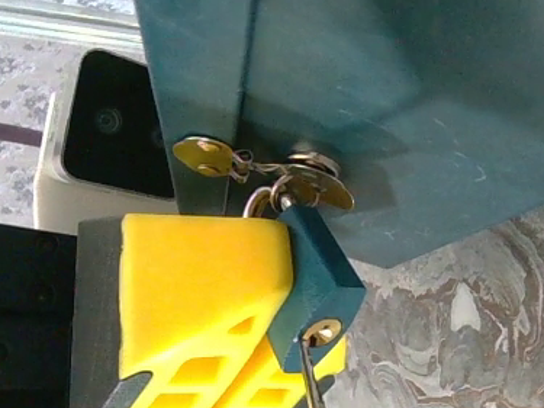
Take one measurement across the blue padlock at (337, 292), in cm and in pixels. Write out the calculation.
Physical size: about 1.4 cm
Edge pixels: (291, 288), (365, 295)
Size in pixels = sqrt((365 - 291)^2 + (295 - 288)^2) = 74 px
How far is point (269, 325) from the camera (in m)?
0.108
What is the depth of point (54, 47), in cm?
76.4
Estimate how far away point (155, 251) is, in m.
0.102
